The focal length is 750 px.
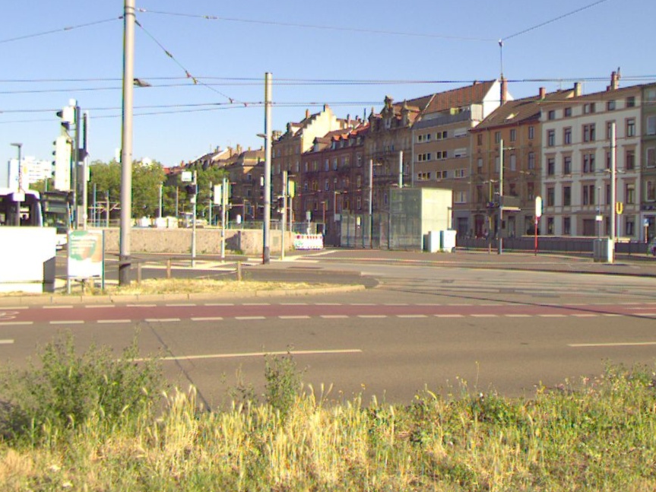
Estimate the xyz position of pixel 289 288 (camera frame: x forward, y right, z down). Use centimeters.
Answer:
(1605, -83, 87)

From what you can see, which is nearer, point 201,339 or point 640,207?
point 201,339

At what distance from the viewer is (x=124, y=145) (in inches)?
697

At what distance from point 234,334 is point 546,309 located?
6639 millimetres

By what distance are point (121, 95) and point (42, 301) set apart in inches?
253

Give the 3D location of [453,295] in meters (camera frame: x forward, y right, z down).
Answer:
(15.91, 2.65, 1.00)

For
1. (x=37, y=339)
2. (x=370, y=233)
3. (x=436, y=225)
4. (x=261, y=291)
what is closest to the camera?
(x=37, y=339)

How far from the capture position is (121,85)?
1768cm

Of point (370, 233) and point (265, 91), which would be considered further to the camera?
point (370, 233)

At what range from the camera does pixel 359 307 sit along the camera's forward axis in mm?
12969

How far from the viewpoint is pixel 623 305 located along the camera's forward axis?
14653mm

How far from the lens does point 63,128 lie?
2053cm

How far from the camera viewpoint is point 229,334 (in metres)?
9.64

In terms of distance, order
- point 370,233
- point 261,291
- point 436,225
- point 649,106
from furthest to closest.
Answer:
point 649,106 → point 370,233 → point 436,225 → point 261,291

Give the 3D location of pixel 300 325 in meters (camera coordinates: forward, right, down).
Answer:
(10.54, -0.38, 1.07)

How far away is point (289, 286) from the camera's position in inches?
639

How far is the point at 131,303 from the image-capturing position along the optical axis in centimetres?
1262

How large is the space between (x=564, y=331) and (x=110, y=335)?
20.7 ft

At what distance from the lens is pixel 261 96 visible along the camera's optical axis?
2866cm

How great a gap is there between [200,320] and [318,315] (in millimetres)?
1819

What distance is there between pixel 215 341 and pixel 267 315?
2448 millimetres

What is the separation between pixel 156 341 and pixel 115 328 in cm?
100

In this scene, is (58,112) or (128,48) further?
(58,112)
